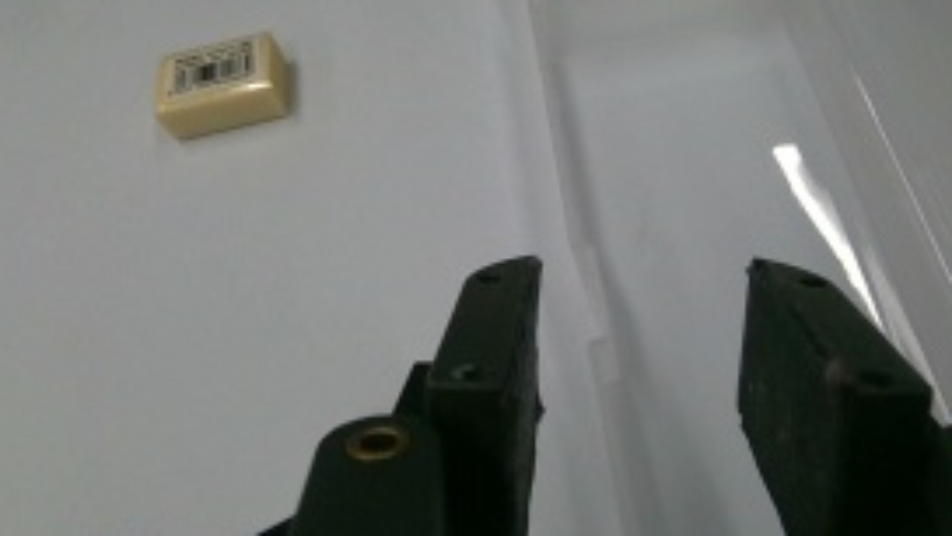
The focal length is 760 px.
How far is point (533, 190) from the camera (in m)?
0.19
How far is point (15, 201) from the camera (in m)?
0.21
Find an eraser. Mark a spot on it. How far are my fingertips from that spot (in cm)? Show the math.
Where the fingertips would meet: pixel (626, 306), depth ≈ 11.2 cm
Eraser: pixel (225, 78), depth ≈ 20.6 cm
Forward = object depth − fingertip depth = 20.6 − 11.2 = 9.4 cm
Right of the fingertips ≈ -10.1 cm
Down from the fingertips ≈ -5.6 cm
Straight-line distance = √(forward² + right² + down²) = √(9.4² + (-10.1)² + (-5.6)²) = 14.9 cm
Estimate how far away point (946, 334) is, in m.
0.16
